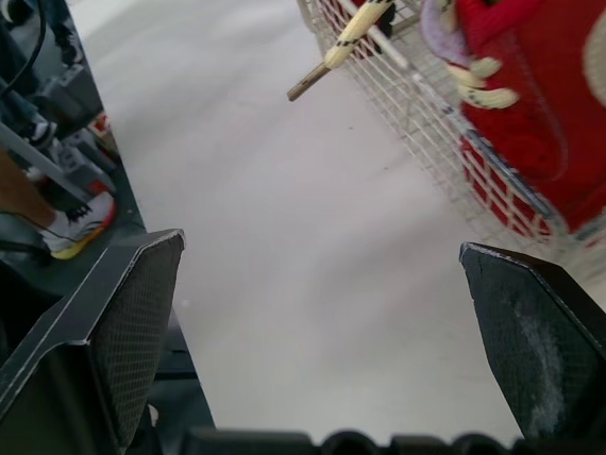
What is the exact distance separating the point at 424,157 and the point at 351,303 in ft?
0.31

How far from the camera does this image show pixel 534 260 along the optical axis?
82 millimetres

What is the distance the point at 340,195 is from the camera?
25.2 cm

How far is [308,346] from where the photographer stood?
0.709ft

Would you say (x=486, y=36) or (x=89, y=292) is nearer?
(x=89, y=292)

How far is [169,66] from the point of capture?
0.40 metres

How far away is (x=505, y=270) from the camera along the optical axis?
0.281 feet

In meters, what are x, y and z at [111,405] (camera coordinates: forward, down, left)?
(0.065, 0.028, 0.030)

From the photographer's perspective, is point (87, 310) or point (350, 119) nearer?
point (87, 310)

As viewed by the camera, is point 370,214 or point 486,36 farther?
point 370,214

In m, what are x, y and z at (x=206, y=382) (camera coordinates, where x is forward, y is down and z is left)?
(0.229, 0.085, 0.054)

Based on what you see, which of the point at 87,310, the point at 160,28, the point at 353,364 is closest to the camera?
the point at 87,310

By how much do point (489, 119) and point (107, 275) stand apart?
125mm

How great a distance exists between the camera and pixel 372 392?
0.638 feet

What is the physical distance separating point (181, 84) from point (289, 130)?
13.9cm

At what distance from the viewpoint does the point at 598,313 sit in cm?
6.9

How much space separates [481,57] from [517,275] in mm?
69

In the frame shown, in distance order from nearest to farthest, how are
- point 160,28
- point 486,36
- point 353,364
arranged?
point 486,36, point 353,364, point 160,28

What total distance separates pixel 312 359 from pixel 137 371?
14.9 cm

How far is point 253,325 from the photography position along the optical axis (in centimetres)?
23.4

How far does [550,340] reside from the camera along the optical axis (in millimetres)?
71

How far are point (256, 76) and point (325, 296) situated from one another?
19.9cm

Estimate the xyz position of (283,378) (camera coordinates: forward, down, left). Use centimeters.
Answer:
(21.4, 7.7, 1.1)
